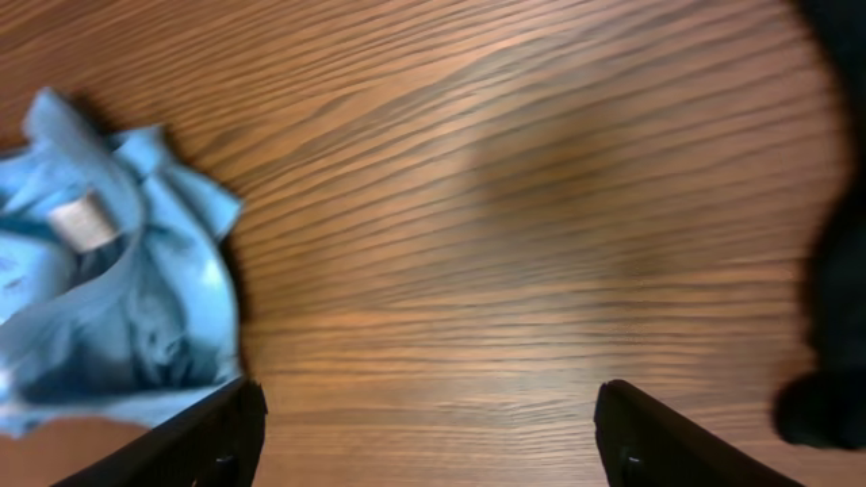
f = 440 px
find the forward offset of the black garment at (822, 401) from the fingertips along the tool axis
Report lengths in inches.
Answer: Roughly 3.5 inches.
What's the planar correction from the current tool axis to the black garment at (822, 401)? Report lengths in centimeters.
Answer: 19.1 centimeters to the right and 8.7 centimeters down.
